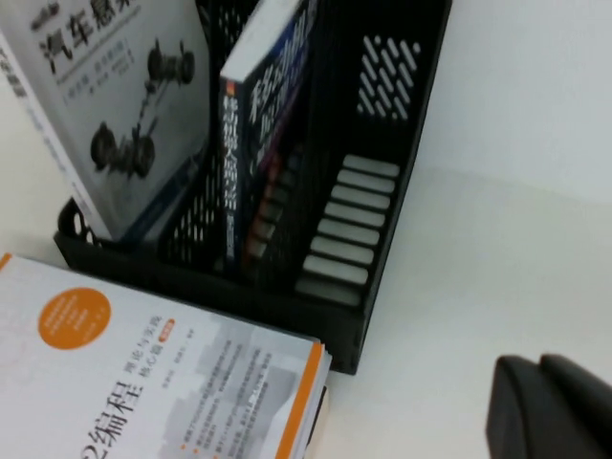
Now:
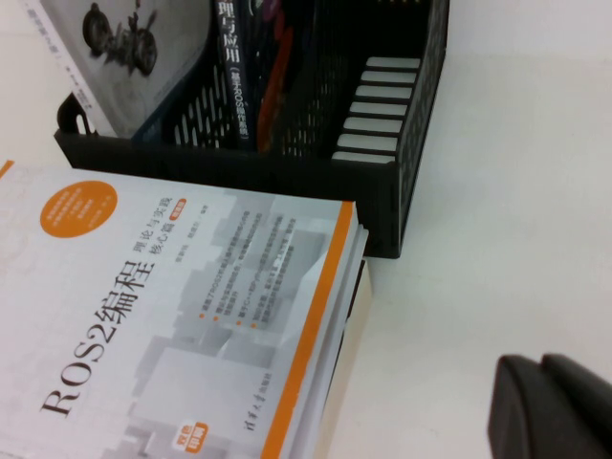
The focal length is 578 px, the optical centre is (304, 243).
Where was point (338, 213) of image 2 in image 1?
[308, 354]
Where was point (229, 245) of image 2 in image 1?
[212, 375]
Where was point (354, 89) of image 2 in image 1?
[330, 188]
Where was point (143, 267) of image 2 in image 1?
[133, 389]
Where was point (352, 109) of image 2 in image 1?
[327, 210]
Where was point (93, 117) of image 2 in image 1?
[91, 220]
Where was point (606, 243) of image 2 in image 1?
hidden
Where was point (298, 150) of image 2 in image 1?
[277, 266]
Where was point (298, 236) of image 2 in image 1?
[272, 373]
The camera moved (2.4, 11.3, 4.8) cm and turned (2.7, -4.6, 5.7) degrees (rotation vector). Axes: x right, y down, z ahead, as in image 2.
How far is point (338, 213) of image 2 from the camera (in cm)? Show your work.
Same point in image 1: (308, 354)
Lens distortion: small
Corrected for the turn = (308, 354) rotated by (-2.7, 4.6, -5.7) degrees = (367, 380)
Disparity in y = 380 - 213 = 167 px
Pixels from centre = 380 - 243 = 137 px
Depth = (focal length · move down - pixels from centre · move ahead) / disparity = (578 · 11.3 - 137 · 4.8) / 167 = (6531.4 - 657.6) / 167 = 5873.8 / 167 = 35.2 cm
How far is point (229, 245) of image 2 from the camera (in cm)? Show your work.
Same point in image 1: (212, 375)
Lens distortion: small
Corrected for the turn = (212, 375) rotated by (-2.7, 4.6, -5.7) degrees = (273, 409)
Disparity in y = 409 - 245 = 164 px
Pixels from centre = 409 - 243 = 166 px
Depth = (focal length · move down - pixels from centre · move ahead) / disparity = (578 · 11.3 - 166 · 4.8) / 164 = (6531.4 - 796.8) / 164 = 5734.6 / 164 = 35.0 cm
